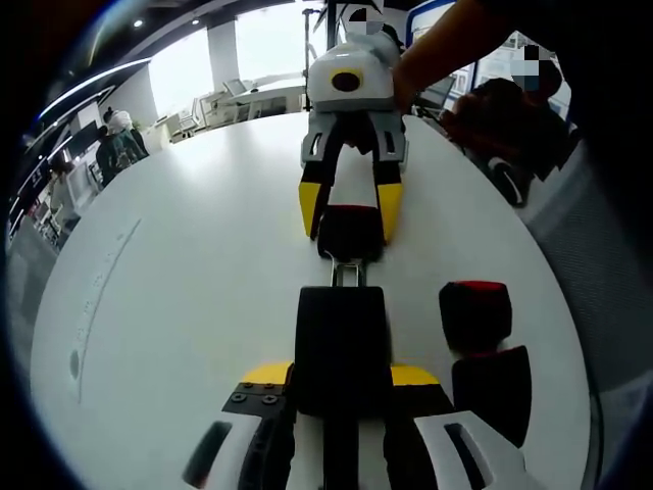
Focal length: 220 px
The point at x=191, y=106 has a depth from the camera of 307.4 cm.
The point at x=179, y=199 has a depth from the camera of 25.0 cm.
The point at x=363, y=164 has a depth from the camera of 27.9 cm.
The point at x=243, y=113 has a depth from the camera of 186.2 cm.
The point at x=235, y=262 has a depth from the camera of 17.6 cm.
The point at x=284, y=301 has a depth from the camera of 15.4 cm.
